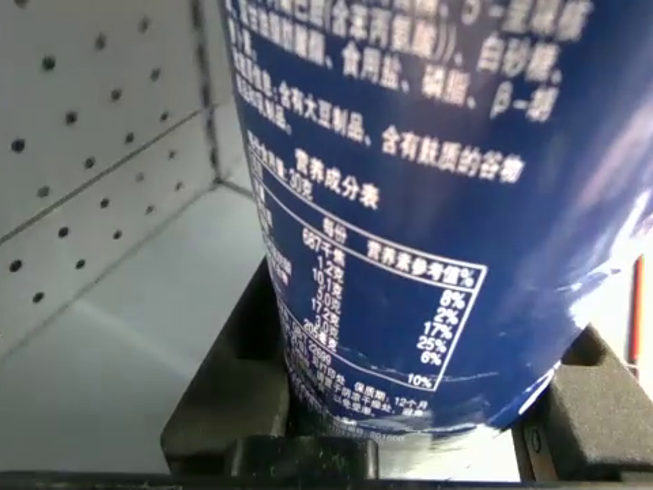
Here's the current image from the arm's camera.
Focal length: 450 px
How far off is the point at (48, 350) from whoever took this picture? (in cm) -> 19.3 centimetres
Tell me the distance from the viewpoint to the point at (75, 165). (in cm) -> 20.8 centimetres
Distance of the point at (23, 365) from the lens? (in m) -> 0.187 metres
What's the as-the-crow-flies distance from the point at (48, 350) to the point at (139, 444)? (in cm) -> 5.7 centimetres
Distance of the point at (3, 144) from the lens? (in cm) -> 17.6 centimetres
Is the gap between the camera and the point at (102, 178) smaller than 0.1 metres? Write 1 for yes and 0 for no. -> 0
